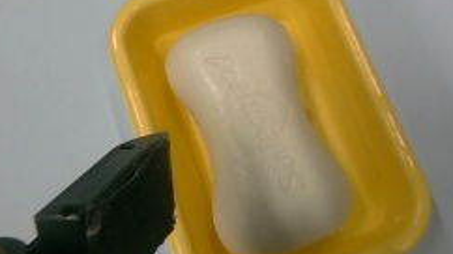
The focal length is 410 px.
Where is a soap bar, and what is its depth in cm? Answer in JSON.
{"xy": [279, 182], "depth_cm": 13.9}
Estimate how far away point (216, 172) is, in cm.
14.7
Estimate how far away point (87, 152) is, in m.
0.180
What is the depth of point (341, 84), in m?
0.168
